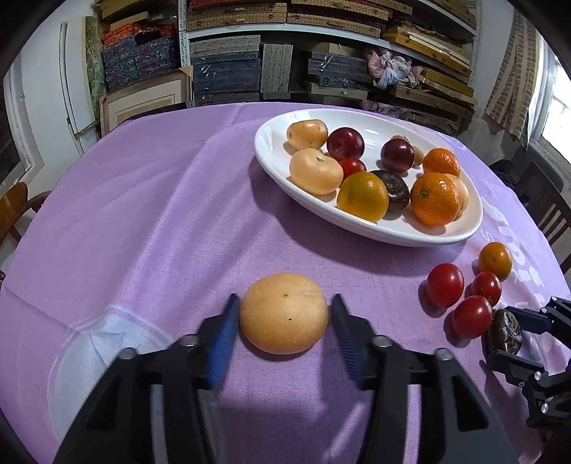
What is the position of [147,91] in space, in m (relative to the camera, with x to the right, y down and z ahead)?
(-0.781, -0.848, 0.821)

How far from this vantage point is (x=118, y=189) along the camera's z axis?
0.660ft

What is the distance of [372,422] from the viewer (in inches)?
1.63

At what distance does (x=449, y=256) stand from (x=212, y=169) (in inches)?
9.72

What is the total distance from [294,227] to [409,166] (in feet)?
0.516

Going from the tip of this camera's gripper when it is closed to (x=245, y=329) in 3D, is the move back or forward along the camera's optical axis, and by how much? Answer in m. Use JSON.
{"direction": "back", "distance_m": 0.025}

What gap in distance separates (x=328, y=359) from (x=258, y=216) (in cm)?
11.7

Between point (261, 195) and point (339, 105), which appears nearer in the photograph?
point (261, 195)

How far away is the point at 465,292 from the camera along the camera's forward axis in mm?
136

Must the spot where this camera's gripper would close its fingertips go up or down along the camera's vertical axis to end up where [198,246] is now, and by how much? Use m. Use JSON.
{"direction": "up", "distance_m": 0.033}

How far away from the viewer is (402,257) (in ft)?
0.513

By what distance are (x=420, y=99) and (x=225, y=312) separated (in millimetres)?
1499

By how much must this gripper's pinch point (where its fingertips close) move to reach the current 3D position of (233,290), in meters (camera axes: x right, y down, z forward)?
(-0.033, -0.005, 0.003)

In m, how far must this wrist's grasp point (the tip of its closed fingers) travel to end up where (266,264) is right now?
0.030

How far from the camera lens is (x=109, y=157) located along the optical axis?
0.262 m

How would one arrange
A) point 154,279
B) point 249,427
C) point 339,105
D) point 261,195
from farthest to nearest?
point 339,105, point 261,195, point 154,279, point 249,427

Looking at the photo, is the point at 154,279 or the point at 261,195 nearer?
the point at 154,279

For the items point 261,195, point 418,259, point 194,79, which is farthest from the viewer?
point 194,79

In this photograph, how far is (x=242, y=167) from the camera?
0.711 ft

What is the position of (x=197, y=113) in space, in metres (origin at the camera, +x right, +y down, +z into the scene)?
(-0.186, -0.272, 0.374)

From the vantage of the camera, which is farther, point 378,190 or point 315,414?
point 378,190

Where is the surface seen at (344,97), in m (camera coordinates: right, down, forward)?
(0.345, -0.866, 1.065)

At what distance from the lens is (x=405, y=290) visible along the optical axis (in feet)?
0.453

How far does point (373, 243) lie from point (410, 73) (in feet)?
4.668

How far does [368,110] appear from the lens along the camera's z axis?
3.652 ft

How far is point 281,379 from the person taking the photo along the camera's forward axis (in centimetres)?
10.0

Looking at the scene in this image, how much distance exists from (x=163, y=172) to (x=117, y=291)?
16.1 cm
